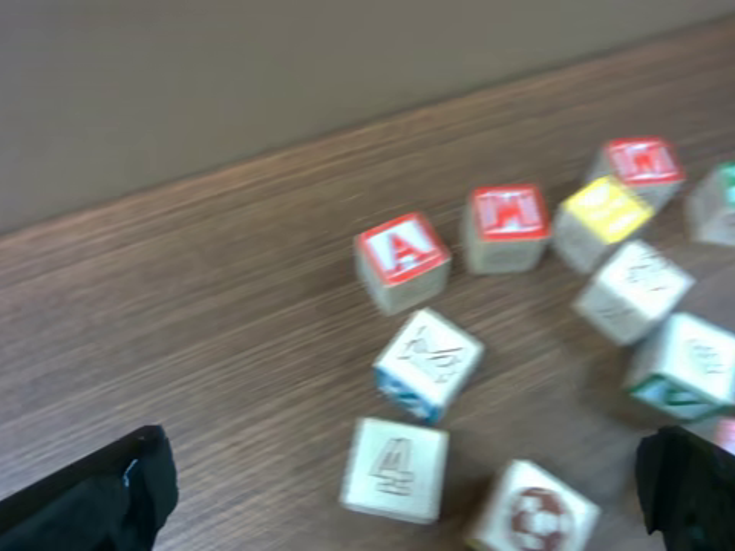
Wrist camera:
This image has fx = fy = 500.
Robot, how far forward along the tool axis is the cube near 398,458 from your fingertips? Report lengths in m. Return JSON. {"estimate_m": 0.057}
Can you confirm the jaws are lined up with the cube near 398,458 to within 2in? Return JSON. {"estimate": false}
